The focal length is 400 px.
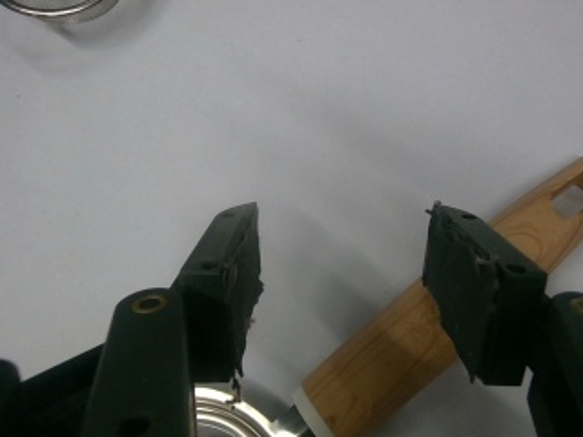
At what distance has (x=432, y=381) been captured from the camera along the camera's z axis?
0.107m

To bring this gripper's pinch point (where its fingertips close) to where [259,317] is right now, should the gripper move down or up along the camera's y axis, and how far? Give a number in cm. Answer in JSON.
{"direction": "down", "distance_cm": 2.8}

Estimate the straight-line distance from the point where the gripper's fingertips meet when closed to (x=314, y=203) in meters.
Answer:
0.037

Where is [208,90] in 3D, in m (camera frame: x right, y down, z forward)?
(-0.036, -0.057, 0.175)

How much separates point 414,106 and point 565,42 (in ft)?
0.215

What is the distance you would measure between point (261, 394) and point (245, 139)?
0.315 feet

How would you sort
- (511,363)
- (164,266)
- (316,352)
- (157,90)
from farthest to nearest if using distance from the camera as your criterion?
(157,90) → (164,266) → (316,352) → (511,363)

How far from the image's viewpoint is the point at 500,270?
0.224 ft

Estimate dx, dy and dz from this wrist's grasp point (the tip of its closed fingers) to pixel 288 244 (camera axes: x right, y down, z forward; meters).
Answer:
(-0.013, 0.003, 0.031)

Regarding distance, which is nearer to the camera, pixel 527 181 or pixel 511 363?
pixel 511 363

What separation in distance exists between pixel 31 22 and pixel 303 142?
17.1 cm

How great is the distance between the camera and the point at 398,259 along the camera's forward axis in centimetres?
13.4

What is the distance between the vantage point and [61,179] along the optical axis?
17.2 centimetres

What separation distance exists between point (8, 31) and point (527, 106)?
0.839 feet

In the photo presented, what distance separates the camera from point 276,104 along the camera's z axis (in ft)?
0.544

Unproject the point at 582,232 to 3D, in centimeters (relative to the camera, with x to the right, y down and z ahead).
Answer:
(8.6, 0.4, 11.4)

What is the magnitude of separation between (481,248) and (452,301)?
0.015m

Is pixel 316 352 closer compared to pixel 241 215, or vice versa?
pixel 241 215

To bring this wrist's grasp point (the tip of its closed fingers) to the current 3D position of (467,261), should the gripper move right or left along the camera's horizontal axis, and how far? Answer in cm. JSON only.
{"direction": "right", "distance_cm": 2.2}

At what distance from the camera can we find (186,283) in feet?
0.237

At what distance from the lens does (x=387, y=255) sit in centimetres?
13.5

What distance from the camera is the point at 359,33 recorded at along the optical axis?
0.172m

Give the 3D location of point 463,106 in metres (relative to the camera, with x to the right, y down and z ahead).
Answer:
(0.066, -0.043, 0.150)

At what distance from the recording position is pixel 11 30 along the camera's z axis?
21.4cm

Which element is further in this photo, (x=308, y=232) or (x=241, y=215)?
(x=308, y=232)

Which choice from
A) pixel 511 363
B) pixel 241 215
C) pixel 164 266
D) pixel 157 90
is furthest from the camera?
pixel 157 90

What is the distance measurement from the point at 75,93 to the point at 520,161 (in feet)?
0.637
